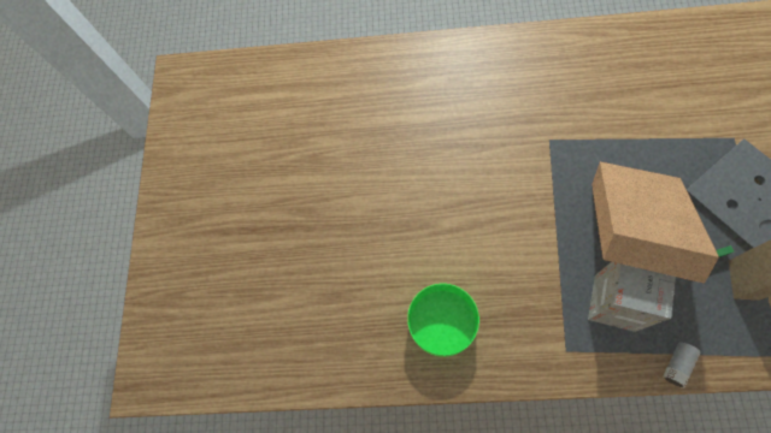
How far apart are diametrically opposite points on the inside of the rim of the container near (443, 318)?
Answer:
0.09 m
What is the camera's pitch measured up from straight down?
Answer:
20 deg
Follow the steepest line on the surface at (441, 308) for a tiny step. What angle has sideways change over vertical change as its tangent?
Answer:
90 deg
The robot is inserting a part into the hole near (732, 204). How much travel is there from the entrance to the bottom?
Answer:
0.01 m
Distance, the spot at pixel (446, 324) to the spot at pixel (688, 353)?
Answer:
0.30 m
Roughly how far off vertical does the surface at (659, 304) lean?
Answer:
90 deg
